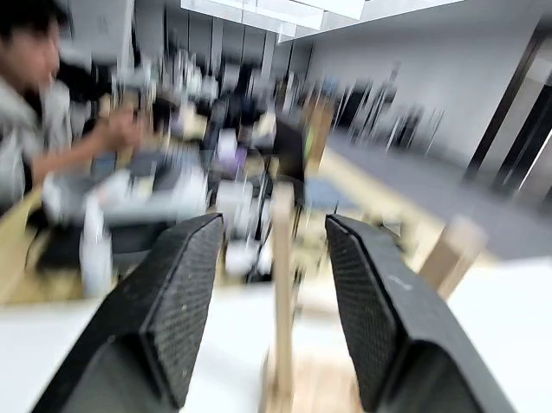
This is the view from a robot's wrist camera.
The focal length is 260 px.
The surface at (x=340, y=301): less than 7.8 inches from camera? Yes
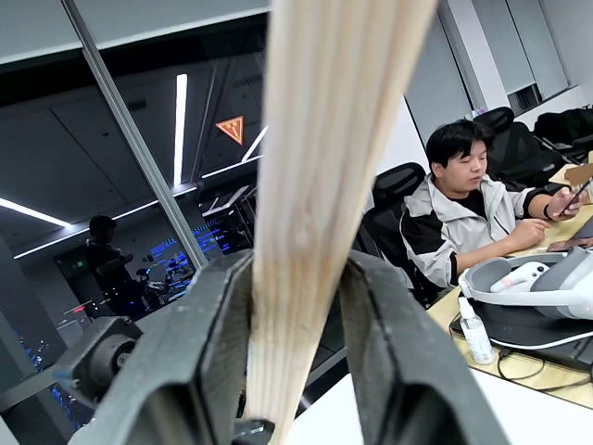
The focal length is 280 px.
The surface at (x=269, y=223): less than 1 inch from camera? No
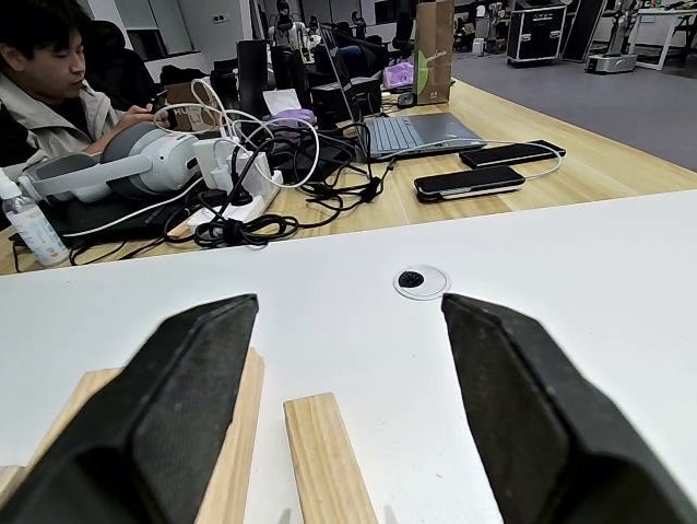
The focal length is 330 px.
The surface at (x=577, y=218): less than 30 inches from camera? Yes
